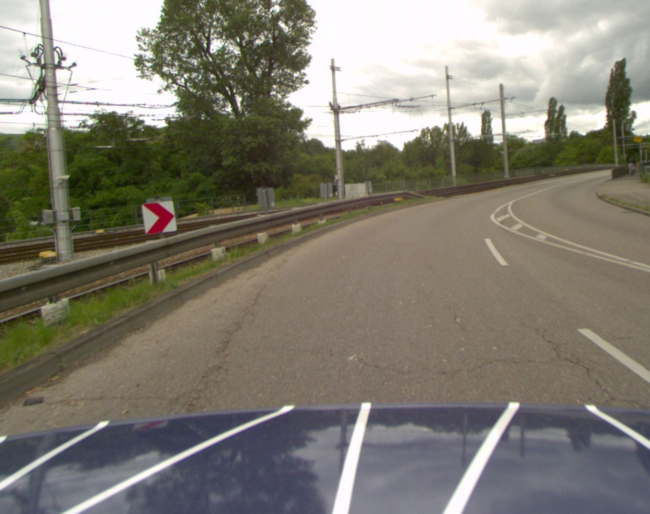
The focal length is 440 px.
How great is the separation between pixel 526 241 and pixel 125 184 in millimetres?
45916

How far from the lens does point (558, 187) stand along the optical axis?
30160mm

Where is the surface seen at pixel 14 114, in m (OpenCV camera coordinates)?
(-13.74, -6.42, 20.18)

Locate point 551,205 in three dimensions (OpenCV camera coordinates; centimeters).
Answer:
(1004, -222, 1834)

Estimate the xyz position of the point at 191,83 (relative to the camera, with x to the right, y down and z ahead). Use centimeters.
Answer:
(-1238, -1609, 4016)

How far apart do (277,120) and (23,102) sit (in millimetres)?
23987

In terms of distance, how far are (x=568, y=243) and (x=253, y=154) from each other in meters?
36.6

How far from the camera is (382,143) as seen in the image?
57.0 metres

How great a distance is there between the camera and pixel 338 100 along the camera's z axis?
3330 cm

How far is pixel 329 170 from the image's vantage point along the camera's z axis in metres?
42.5

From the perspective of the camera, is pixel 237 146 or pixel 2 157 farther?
pixel 2 157

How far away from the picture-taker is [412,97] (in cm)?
2937

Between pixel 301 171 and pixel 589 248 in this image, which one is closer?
pixel 589 248

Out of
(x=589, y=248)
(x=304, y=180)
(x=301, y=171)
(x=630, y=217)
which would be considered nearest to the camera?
(x=589, y=248)

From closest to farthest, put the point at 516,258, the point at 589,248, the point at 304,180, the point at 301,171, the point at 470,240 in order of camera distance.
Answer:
the point at 516,258 < the point at 589,248 < the point at 470,240 < the point at 304,180 < the point at 301,171

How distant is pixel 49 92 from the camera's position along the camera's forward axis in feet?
51.8

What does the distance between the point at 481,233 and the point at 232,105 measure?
3725cm

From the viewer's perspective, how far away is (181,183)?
42547mm

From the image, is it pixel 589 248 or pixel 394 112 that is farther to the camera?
pixel 394 112

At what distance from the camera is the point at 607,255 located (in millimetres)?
7906

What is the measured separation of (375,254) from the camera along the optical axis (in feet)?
30.4

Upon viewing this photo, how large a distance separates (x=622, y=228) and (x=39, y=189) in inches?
2228

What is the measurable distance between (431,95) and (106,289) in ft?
88.9
